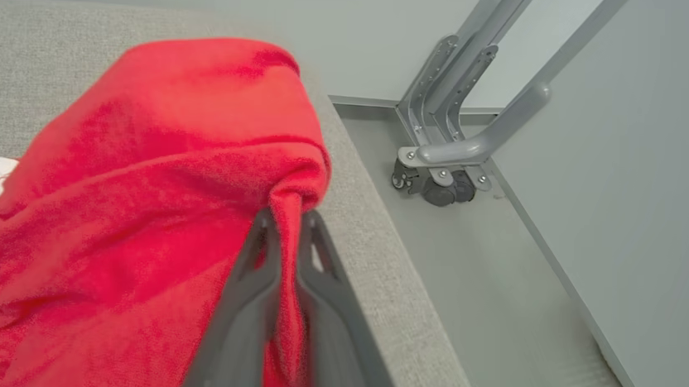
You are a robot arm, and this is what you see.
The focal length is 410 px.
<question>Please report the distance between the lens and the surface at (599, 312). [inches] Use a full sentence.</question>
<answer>The surface at (599, 312) is at a depth of 24.7in.</answer>
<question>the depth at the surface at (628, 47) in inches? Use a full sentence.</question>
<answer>The distance between the camera and the surface at (628, 47) comes out to 25.1in.</answer>
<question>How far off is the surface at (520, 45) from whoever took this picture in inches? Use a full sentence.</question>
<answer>From the lens, the surface at (520, 45) is about 32.8in away.</answer>
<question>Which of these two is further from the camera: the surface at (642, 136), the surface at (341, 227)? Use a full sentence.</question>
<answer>Between the surface at (341, 227) and the surface at (642, 136), the one that lies farther from the camera is the surface at (642, 136).</answer>
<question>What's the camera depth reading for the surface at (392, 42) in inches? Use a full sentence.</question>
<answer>Seen from the camera, the surface at (392, 42) lies at a depth of 28.8in.</answer>
